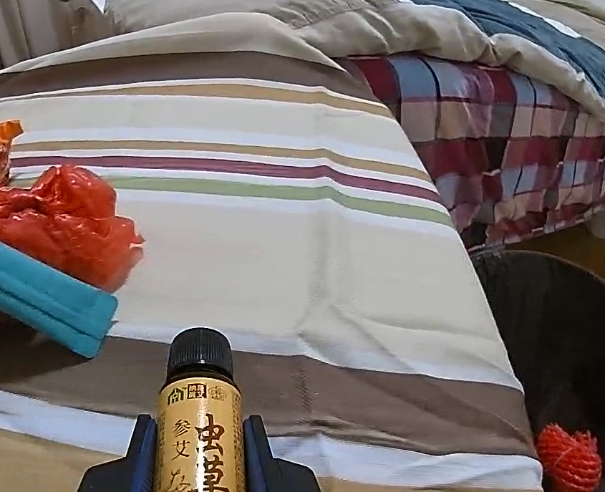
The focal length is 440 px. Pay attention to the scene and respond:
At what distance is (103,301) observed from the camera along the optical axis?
0.464ft

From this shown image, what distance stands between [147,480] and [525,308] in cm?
34.1

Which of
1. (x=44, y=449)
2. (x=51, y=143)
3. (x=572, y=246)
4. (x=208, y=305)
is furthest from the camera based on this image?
(x=572, y=246)

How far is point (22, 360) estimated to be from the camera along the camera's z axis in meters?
0.129

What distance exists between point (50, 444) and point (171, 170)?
15.6 cm

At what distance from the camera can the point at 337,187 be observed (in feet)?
0.744

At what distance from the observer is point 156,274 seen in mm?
167

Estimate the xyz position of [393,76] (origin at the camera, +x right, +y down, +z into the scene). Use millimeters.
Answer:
(118, -207, 506)

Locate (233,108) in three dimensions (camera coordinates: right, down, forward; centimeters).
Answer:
(-4.3, -9.6, 29.4)

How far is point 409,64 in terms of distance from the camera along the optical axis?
51.7 cm

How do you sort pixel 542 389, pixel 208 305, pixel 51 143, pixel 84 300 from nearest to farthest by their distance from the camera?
pixel 84 300
pixel 208 305
pixel 51 143
pixel 542 389

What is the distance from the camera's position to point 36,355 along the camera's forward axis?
0.131m

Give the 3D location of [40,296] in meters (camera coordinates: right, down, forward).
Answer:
(-0.084, 0.014, 0.124)

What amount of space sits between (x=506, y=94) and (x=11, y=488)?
74.7cm

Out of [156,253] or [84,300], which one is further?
[156,253]

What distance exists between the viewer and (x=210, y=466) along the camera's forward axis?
91 mm

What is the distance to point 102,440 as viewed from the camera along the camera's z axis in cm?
11.2

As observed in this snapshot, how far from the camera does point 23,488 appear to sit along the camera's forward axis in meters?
0.095

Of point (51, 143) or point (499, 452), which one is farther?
point (51, 143)

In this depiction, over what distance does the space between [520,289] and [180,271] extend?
0.931ft

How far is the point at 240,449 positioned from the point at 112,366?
5.9 centimetres

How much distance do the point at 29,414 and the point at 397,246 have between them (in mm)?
162

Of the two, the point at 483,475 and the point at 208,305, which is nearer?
the point at 483,475
